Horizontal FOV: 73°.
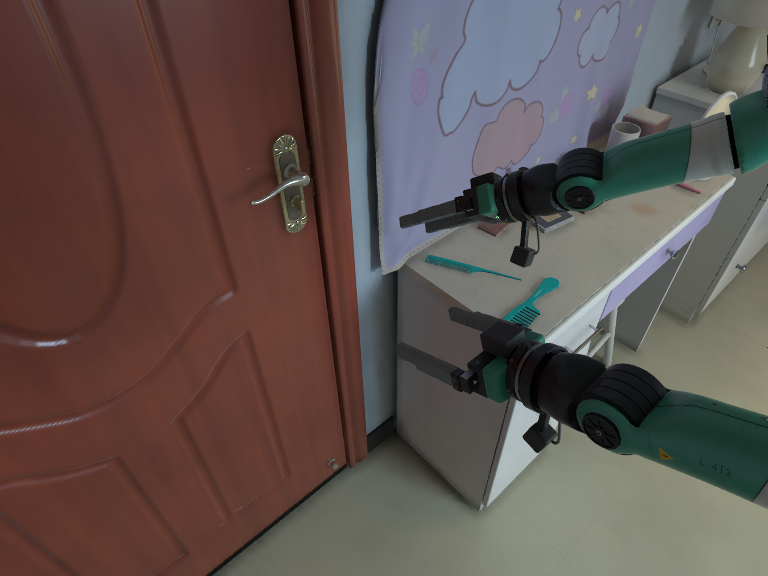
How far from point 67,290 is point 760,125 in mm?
851

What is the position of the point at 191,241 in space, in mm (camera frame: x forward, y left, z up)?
(816, 302, 73)

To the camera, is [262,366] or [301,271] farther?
[262,366]

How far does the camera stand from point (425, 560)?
1425 millimetres

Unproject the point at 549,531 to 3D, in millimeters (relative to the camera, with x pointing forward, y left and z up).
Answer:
(1477, -470, -692)

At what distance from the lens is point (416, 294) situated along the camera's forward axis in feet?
3.98

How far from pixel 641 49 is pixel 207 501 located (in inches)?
66.82

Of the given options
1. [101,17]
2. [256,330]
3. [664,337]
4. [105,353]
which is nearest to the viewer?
[101,17]

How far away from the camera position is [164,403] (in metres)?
0.96

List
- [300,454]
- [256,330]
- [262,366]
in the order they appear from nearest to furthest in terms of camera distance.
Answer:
[256,330]
[262,366]
[300,454]

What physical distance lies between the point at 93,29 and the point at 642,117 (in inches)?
53.88

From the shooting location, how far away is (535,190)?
653mm

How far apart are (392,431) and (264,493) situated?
0.48 meters

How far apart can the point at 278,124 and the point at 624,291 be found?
0.91 metres

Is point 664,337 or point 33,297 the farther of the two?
point 664,337

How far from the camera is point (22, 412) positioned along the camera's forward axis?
0.77 metres

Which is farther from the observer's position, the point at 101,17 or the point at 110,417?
the point at 110,417

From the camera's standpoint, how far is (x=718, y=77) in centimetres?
162.5

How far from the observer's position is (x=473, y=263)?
117.5 centimetres

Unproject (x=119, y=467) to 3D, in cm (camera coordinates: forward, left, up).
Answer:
(97.1, 49.4, -33.6)

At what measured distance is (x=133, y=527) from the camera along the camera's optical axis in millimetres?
1079

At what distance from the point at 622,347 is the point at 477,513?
88.4cm

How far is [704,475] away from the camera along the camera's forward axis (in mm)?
382
